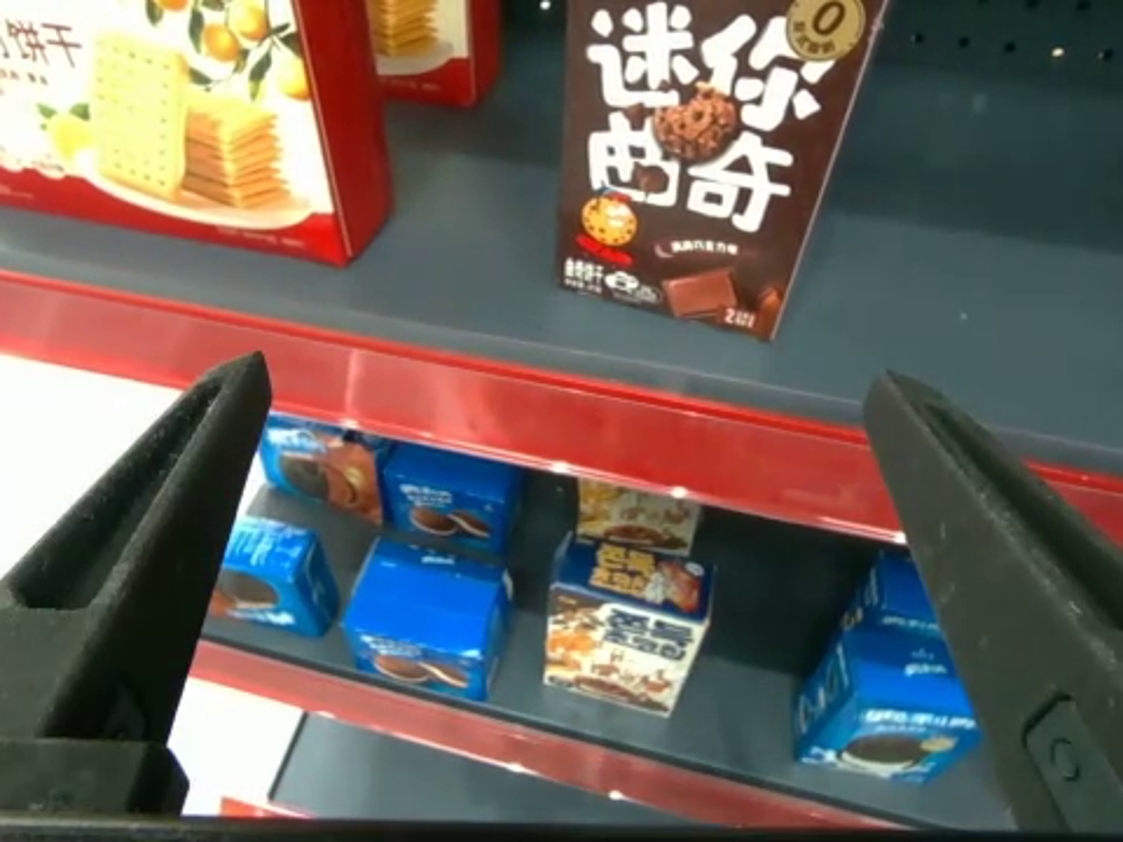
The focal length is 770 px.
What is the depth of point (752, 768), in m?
0.55
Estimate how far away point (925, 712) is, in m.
0.47
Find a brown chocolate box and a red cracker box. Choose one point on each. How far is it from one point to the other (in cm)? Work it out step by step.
Brown chocolate box: pixel (710, 80), depth ≈ 22.5 cm
Red cracker box: pixel (155, 115), depth ≈ 28.2 cm
Gap across the image ≈ 19.1 cm
Depth gap = 28.2 - 22.5 = 5.7 cm
Straight-line distance = √(gap across the image² + depth gap²) = √(19.1² + 5.7²) = 19.9 cm
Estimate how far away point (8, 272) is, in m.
0.32
